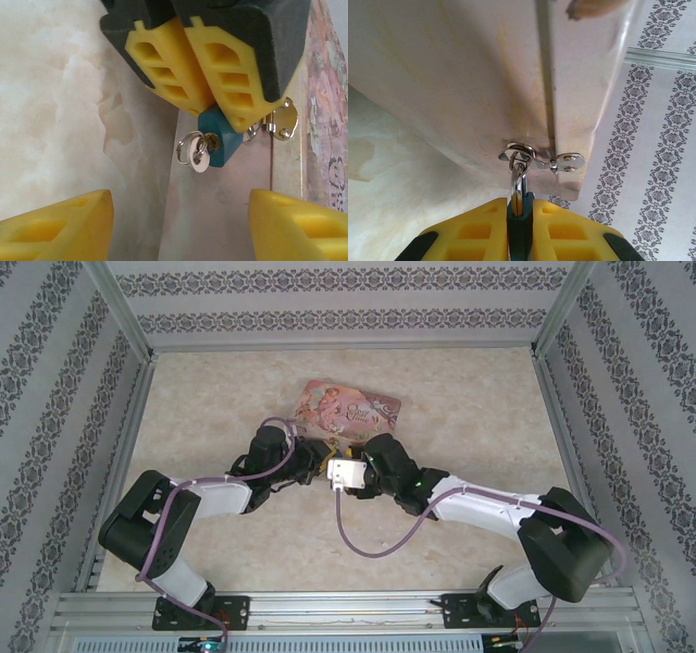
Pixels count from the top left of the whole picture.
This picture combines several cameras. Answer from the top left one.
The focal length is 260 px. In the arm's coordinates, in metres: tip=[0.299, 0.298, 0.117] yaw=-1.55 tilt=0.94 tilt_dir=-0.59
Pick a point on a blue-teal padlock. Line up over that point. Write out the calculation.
Blue-teal padlock: at (221, 139)
Spot straight below the gripper: (81, 190)
Gap right in the image ≈ 0.020 m
Gap up in the image ≈ 0.025 m
Image right, in the arm's axes = (cos(yaw), sin(yaw)) = (cos(-1.55), sin(-1.55)) = (0.021, -1.000)
Image up, in the arm's axes = (-sin(yaw), cos(yaw)) = (1.000, 0.021)
Move = gap right * image right + gap up * image up = 0.020 * (0.021, -1.000) + 0.025 * (1.000, 0.021) = (0.025, -0.019) m
New position = tip + move = (0.299, 0.298) + (0.025, -0.019) = (0.324, 0.279) m
Distance to move = sqrt(0.025^2 + (-0.019)^2) = 0.031 m
Lined up before the move (within 0.02 m)? 0.031 >= 0.02, so no
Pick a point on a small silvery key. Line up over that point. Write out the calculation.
Small silvery key: at (200, 158)
Spot straight below the gripper: (81, 190)
Gap right in the image ≈ 0.012 m
Gap up in the image ≈ 0.017 m
Image right, in the arm's axes = (cos(yaw), sin(yaw)) = (cos(-1.55), sin(-1.55)) = (0.021, -1.000)
Image up, in the arm's axes = (-sin(yaw), cos(yaw)) = (1.000, 0.021)
Move = gap right * image right + gap up * image up = 0.012 * (0.021, -1.000) + 0.017 * (1.000, 0.021) = (0.017, -0.012) m
New position = tip + move = (0.299, 0.298) + (0.017, -0.012) = (0.316, 0.286) m
Distance to move = sqrt(0.017^2 + (-0.012)^2) = 0.021 m
Lined up before the move (within 0.02 m)? 0.021 >= 0.02, so no
